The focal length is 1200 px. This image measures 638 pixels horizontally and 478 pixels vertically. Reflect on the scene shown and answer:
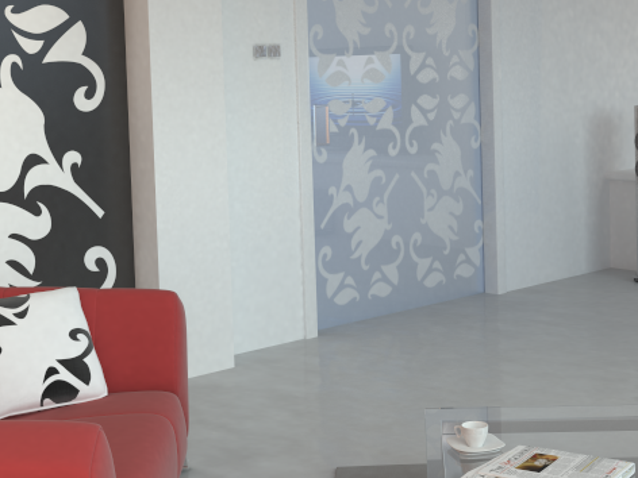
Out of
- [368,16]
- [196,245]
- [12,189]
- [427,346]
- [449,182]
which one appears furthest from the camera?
[449,182]

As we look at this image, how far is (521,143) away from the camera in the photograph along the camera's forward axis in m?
7.35

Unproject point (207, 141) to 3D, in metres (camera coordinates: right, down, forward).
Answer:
(-0.52, -0.46, 5.57)

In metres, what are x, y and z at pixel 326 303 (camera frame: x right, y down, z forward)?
(0.04, 0.34, 6.53)

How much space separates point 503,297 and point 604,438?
3.63m

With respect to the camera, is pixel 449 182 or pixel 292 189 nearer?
pixel 292 189

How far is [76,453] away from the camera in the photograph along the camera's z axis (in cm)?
250

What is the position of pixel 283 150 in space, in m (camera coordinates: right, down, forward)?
(-0.18, -0.45, 6.13)

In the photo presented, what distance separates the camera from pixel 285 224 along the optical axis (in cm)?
618

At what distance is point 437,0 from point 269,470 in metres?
3.49

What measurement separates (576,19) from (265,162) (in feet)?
8.82

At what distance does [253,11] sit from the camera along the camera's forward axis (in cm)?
592

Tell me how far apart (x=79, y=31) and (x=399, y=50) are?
6.84 feet

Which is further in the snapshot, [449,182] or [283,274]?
[449,182]

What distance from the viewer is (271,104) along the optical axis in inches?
238

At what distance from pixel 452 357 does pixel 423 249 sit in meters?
1.28

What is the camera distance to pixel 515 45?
7243 mm

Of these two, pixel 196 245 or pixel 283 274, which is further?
pixel 283 274

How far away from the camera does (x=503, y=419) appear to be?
381cm

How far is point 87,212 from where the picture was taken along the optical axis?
5.42 metres

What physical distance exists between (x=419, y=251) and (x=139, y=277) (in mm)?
1974

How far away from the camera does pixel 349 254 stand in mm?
6610

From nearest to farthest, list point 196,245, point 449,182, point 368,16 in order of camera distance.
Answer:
point 196,245 → point 368,16 → point 449,182
